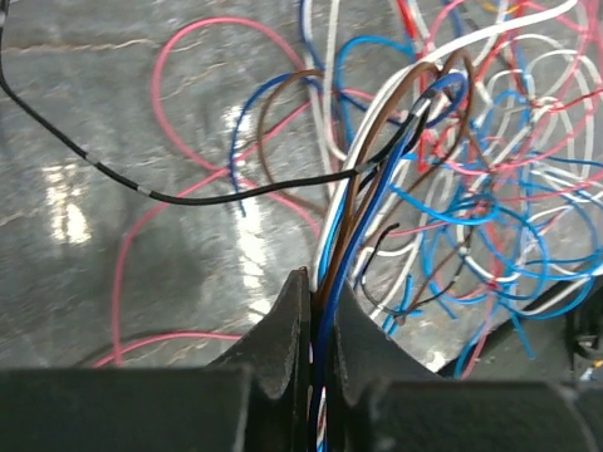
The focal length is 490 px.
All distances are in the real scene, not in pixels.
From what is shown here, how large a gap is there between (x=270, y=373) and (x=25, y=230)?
81 mm

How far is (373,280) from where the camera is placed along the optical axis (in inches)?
8.45

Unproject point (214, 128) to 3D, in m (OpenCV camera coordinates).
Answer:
(-0.027, -0.030, 0.155)

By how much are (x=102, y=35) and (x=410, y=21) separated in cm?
13.9

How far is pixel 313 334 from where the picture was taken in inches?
3.75

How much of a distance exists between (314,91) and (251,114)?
31mm

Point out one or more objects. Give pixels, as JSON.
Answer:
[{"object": "black cable", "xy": [54, 132]}]

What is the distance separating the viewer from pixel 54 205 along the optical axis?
12.6cm

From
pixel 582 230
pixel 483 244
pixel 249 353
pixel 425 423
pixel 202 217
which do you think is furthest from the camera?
pixel 582 230

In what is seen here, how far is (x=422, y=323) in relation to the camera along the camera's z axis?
246 millimetres

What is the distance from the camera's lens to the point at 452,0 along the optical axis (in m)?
0.238

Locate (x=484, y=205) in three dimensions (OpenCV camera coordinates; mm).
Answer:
(104, -12, 275)

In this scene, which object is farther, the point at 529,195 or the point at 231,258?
the point at 529,195

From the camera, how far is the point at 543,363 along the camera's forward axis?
0.359 m

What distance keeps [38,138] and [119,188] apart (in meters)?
0.023

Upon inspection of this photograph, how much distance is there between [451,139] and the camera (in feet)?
0.796

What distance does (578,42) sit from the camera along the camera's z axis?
0.359 meters

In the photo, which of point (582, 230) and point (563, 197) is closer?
point (563, 197)
